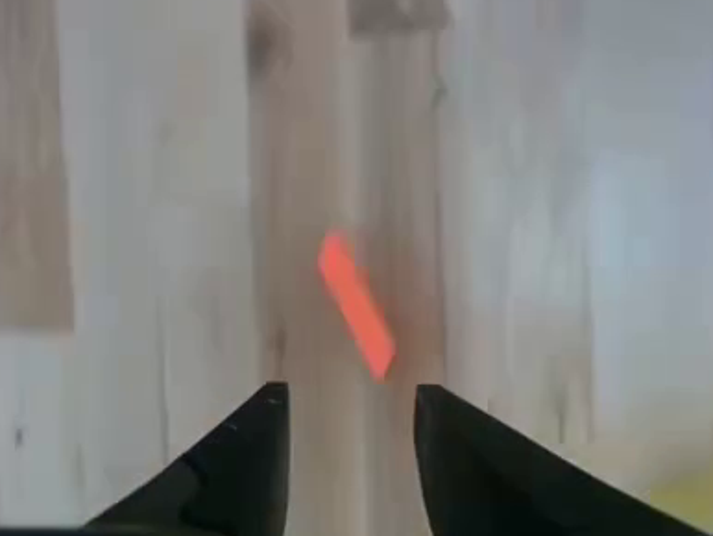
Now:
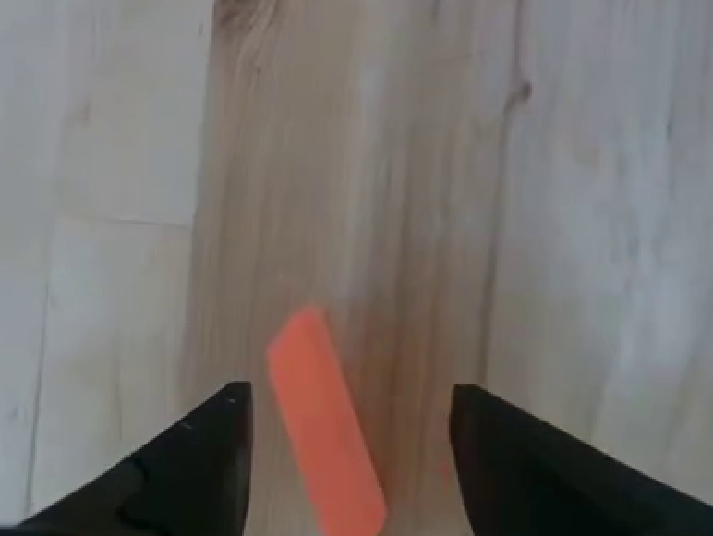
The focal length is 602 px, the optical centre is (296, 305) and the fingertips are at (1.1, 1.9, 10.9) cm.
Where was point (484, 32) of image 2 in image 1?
[414, 59]
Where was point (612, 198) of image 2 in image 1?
[502, 164]
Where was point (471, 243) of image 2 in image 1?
[423, 193]
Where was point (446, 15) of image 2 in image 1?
[391, 52]
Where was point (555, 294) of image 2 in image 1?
[475, 218]
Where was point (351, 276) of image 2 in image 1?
[355, 214]
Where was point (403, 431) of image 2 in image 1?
[399, 306]
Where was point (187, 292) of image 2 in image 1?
[253, 238]
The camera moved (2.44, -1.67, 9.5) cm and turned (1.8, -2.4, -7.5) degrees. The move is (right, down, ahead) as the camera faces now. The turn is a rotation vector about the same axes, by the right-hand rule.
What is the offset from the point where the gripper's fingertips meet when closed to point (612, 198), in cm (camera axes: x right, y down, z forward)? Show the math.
Same point in image 1: (502, 164)
Lens distortion: small
Corrected for the turn = (502, 164) rotated by (-1.8, 2.4, 7.5) degrees = (545, 212)
Parallax in x = 545 - 612 = -67 px
Pixels from centre = 545 - 296 = 249 px
Depth = (focal length × move right - pixels from centre × move ahead) / parallax = (602 × 2.44 - 249 × 9.5) / (-67) = (1468.88 - 2365.5) / (-67) = -896.62 / (-67) = 13.4 cm
Right of the camera = (x - centre x) × depth / focal length = (612 - 296) × 13.4 / 602 = 7.0 cm
Down from the camera = (y - centre y) × depth / focal length = (198 - 305) × 13.4 / 602 = -2.4 cm
From the fingertips = (right, down, depth) - fingertips = (7.0, -2.4, 13.4) - (1.1, 1.9, 10.9) = (5.9, -4.3, 2.5) cm
Between the fingers? no
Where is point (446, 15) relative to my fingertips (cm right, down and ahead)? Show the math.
Same point in image 1: (391, 52)
Lens distortion: small
Corrected for the turn = (391, 52) rotated by (-1.8, 2.4, 7.5) degrees = (447, 88)
Parallax in y = 88 - 15 = 73 px
Pixels from centre = 88 - 305 = -217 px
Depth = (focal length × move down - pixels from centre × move ahead) / parallax = (602 × (-1.67) - (-217) × 9.5) / 73 = (-1005.34 - (-2061.5)) / 73 = 1056.16 / 73 = 14.5 cm
Right of the camera = (x - centre x) × depth / focal length = (446 - 296) × 14.5 / 602 = 3.6 cm
Down from the camera = (y - centre y) × depth / focal length = (15 - 305) × 14.5 / 602 = -7.0 cm
From the fingertips = (right, down, depth) - fingertips = (3.6, -7.0, 14.5) - (1.1, 1.9, 10.9) = (2.5, -8.9, 3.6) cm
Between the fingers? no
